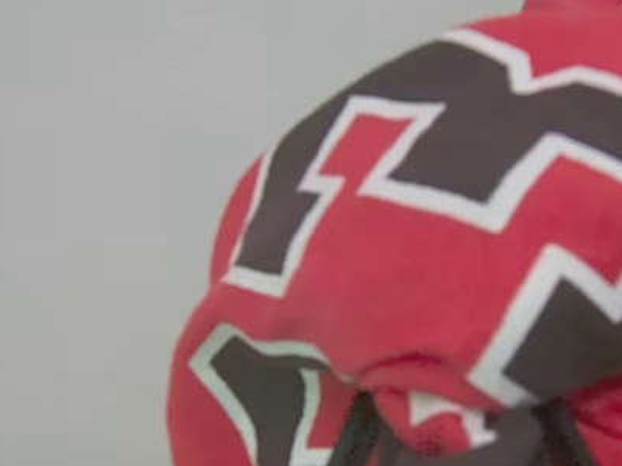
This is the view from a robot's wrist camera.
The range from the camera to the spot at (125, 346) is 0.489 m.
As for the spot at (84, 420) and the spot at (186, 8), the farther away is the spot at (84, 420).
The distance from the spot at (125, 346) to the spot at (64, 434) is 0.067 m.
